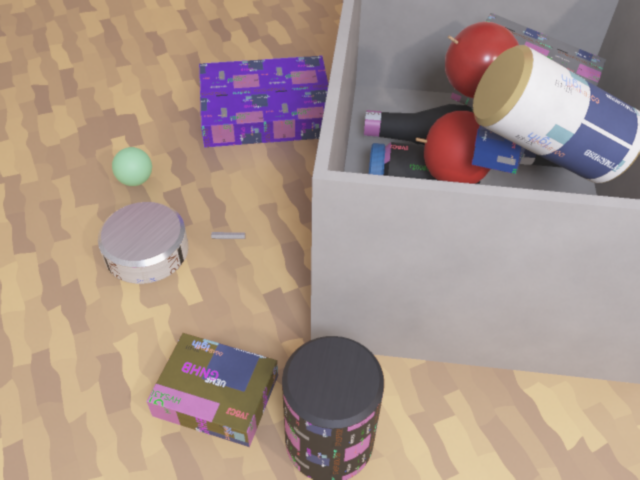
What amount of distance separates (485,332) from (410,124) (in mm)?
282

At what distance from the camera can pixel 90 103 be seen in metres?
0.850

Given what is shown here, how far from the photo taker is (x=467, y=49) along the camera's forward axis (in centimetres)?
58.7

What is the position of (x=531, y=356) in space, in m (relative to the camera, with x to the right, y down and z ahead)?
(0.185, 0.102, 0.598)

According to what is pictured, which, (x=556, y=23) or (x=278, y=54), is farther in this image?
(x=278, y=54)

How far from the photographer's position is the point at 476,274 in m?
0.520

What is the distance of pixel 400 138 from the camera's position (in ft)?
2.546

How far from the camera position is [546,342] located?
1.898 ft

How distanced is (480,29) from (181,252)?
0.348 meters

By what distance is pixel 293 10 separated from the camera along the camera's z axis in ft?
3.252

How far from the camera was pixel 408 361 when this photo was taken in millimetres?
622

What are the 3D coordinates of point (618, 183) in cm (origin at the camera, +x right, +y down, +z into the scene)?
(30.4, -5.8, 69.5)

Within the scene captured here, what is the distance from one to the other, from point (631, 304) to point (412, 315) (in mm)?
169

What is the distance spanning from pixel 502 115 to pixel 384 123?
0.914 ft

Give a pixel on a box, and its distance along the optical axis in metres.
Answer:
[214,389], 0.569 metres

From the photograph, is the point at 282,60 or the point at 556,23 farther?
the point at 282,60

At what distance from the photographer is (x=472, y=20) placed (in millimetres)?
788

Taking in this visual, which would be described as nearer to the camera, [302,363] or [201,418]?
[302,363]
